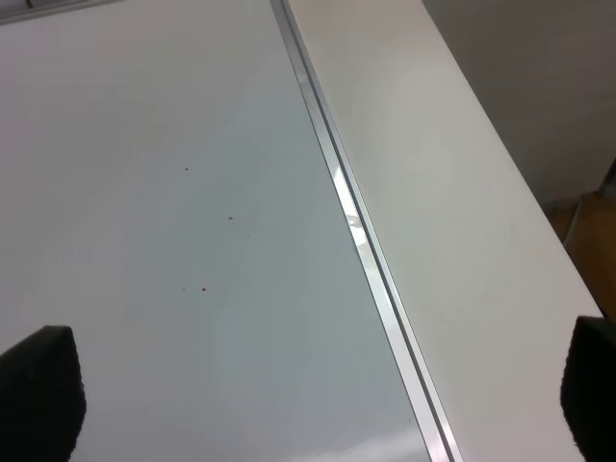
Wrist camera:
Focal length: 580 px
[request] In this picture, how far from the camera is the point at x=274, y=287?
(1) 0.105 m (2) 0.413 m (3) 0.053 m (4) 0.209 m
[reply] 2
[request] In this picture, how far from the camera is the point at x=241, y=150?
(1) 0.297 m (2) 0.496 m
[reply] 2
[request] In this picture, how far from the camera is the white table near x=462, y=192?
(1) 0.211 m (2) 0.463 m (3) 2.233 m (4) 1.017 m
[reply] 2
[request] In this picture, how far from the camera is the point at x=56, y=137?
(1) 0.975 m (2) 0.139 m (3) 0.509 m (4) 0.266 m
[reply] 3
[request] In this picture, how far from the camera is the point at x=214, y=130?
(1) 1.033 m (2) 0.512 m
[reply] 2
